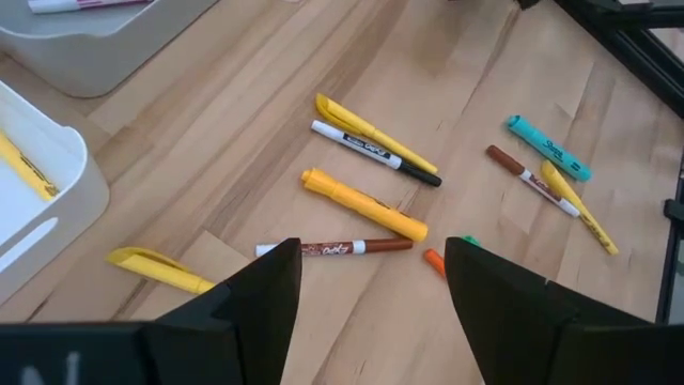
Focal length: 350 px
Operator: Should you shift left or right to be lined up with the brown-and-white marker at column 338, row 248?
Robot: Left
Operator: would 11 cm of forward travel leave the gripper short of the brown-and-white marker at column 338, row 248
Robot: Yep
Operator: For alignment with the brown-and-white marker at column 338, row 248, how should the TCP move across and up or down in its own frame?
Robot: 1.6 cm left, 8.4 cm down
